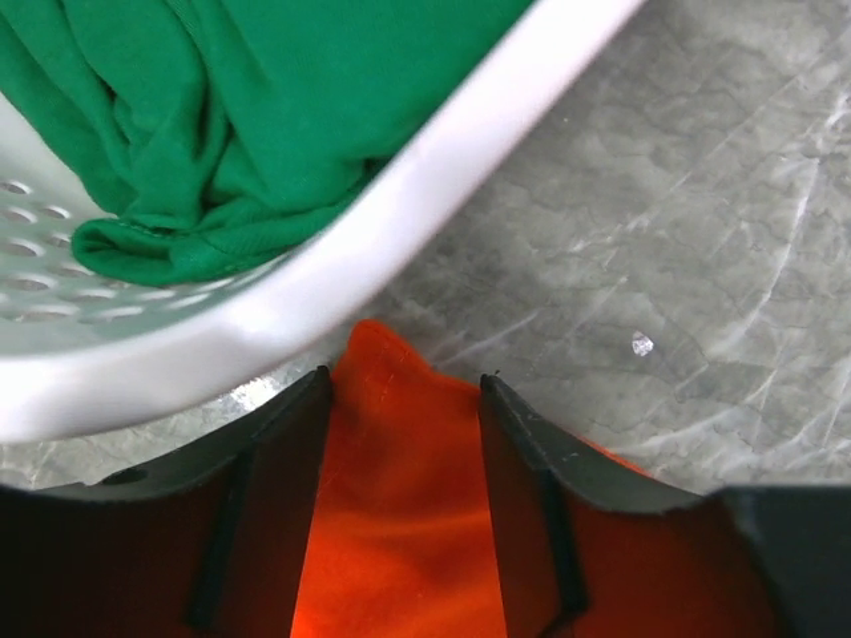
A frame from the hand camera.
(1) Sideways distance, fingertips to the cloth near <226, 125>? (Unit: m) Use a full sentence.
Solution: The lateral shift required before the jaws line up with the cloth near <226, 125> is 0.03 meters left.
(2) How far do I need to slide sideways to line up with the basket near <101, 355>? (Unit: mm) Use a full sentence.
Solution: The horizontal offset in the image from the tool tip to the basket near <101, 355> is 34 millimeters left.
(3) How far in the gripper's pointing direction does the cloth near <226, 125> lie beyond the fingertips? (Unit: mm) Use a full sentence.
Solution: The forward offset of the cloth near <226, 125> from the gripper's fingertips along the approach axis is 15 millimeters.
